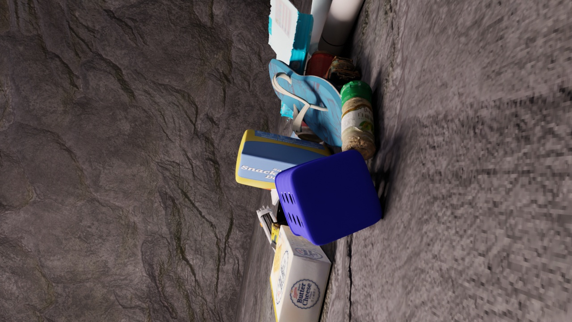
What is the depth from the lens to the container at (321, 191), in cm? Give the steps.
Opposite edges: (284, 214), (373, 182)
True size parallel to the image plane ≈ 10.5 cm
Size in the image = √((373 − 284)² + (214 − 182)²) = 95 px
Focal length ≈ 410 px
Depth = focal length × true size / size in the image = 410 × 10.5 / 95 = 45.3 cm
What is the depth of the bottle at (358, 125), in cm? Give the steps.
Opposite edges: (361, 80), (364, 160)
True size parallel to the image plane ≈ 9.8 cm
Size in the image = √((364 − 361)² + (160 − 80)²) = 80 px
Depth = focal length × true size / size in the image = 410 × 9.8 / 80 = 50.2 cm
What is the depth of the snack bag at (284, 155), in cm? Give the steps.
Opposite edges: (242, 136), (330, 154)
True size parallel to the image plane ≈ 15.5 cm
Size in the image = √((330 − 242)² + (154 − 136)²) = 90 px
Depth = focal length × true size / size in the image = 410 × 15.5 / 90 = 70.6 cm
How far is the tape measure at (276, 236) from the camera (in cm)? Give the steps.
Opposite edges: (287, 225), (271, 247)
True size parallel to the image plane ≈ 5.2 cm
Size in the image = √((287 − 271)² + (247 − 225)²) = 27 px
Depth = focal length × true size / size in the image = 410 × 5.2 / 27 = 79.0 cm
